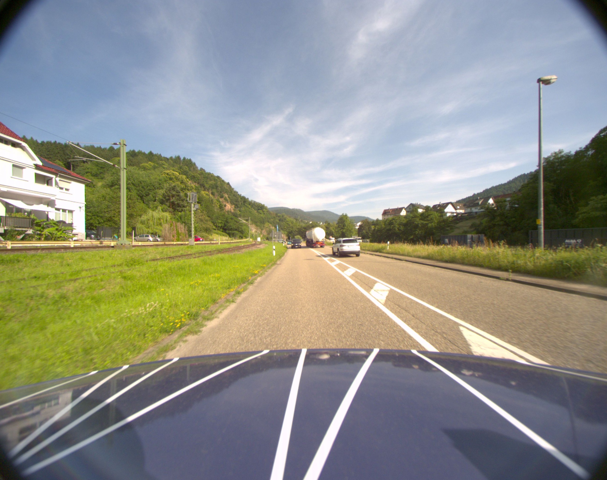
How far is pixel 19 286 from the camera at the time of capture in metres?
6.01

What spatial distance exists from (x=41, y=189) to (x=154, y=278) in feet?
94.7

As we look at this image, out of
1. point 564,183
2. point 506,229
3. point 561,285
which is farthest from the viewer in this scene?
point 506,229

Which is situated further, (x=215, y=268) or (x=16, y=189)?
(x=16, y=189)

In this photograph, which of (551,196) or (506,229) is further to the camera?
(506,229)

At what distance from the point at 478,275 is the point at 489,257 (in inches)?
97.7

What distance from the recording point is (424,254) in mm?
14344

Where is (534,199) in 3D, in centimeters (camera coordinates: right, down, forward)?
(6798, -1258, 6309)

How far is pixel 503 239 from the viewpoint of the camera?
7276cm

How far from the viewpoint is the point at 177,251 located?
61.8ft

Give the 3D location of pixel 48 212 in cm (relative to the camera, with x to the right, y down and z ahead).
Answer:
(-2980, -342, 2483)

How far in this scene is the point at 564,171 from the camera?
65.2 m

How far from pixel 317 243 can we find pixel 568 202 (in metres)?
89.2

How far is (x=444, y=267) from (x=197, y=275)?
11.4 m

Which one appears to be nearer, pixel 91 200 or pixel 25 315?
pixel 25 315

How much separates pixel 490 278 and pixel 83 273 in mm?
14566

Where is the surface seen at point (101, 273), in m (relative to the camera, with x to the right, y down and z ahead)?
(-7.70, 1.19, 8.07)

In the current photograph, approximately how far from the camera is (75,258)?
10.7 meters

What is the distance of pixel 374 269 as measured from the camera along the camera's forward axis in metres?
11.5

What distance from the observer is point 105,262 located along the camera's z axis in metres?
11.1

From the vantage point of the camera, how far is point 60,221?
2403 cm

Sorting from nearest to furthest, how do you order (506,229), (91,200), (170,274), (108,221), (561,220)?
(170,274)
(91,200)
(108,221)
(561,220)
(506,229)

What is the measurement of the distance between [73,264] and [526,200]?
95468mm
